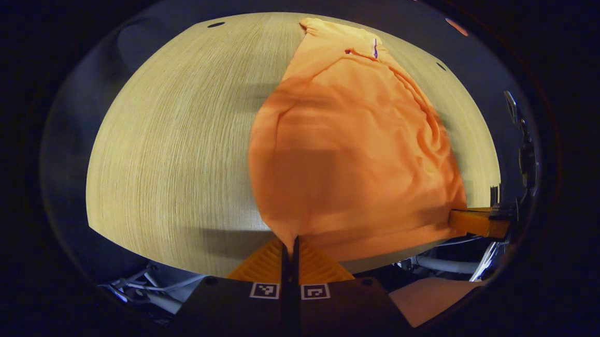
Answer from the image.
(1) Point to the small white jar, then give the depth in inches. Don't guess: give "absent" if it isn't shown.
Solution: absent
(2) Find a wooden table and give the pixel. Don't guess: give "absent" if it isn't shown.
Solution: (176, 151)
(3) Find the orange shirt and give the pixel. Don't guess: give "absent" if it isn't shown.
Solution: (352, 157)
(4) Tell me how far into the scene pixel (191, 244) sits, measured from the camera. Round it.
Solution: approx. 5 inches
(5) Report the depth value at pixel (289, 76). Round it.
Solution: approx. 7 inches
